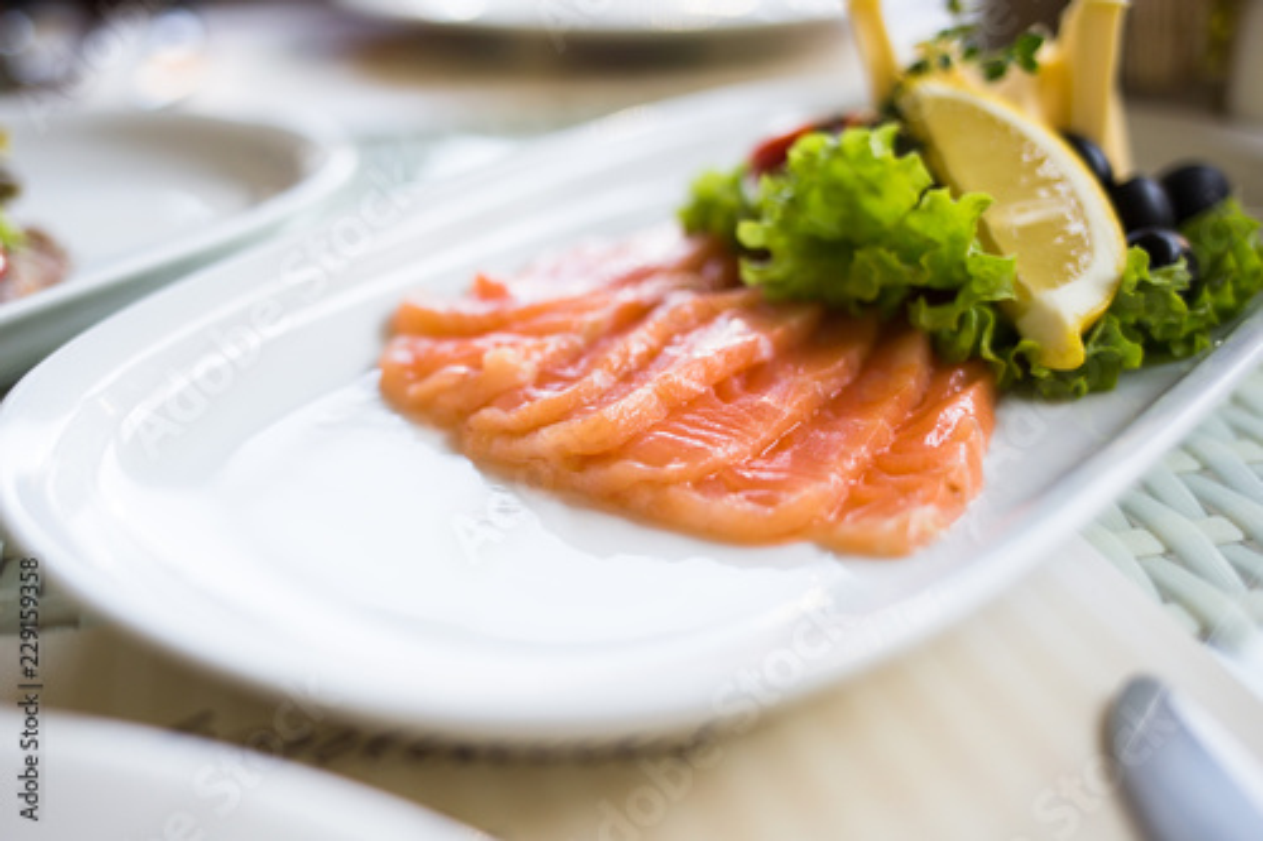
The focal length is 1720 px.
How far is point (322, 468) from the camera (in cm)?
33.5
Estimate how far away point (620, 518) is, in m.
0.321
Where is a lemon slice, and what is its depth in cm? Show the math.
Position in the image: (1026, 210)
Edges: (945, 79), (1095, 319)
Apparent size = sqrt((1095 - 945)^2 + (319 - 79)^2) = 283 px
Physical size: about 6.0 cm
Depth = focal length * physical size / apparent size = 1720 * 6.0 / 283 = 36.5 cm
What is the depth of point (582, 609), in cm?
29.9
